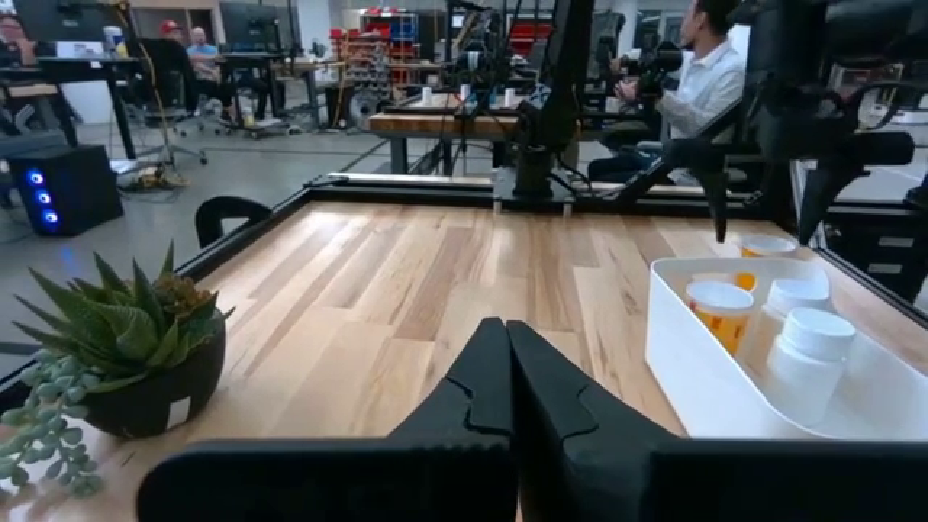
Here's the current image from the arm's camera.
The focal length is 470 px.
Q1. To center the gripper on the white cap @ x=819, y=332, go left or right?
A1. right

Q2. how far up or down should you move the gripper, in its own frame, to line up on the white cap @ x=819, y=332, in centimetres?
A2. 8.5 cm down

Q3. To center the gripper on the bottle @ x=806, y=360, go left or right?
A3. right

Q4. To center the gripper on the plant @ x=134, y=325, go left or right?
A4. left

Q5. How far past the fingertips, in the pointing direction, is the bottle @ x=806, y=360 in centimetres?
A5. about 16.4 cm

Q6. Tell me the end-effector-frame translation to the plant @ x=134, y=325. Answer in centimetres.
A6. 19.6 cm left, then 6.5 cm down, then 13.4 cm forward

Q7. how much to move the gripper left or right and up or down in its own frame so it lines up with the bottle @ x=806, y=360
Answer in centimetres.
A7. 20.8 cm right, then 10.5 cm down

